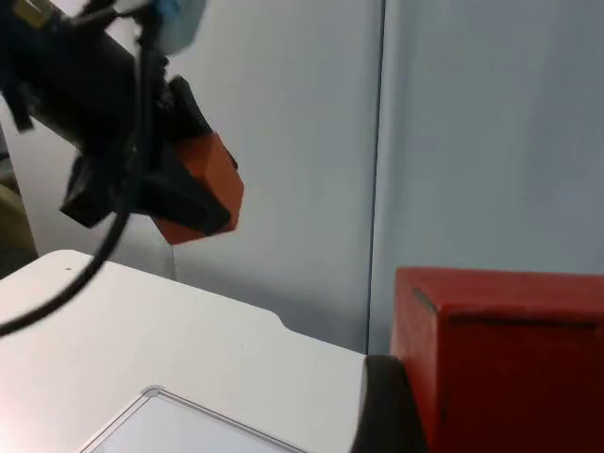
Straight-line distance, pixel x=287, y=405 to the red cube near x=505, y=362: 689 mm.
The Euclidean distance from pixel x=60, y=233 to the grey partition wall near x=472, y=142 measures 875 mm.
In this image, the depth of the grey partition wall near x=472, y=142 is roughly 685 mm.
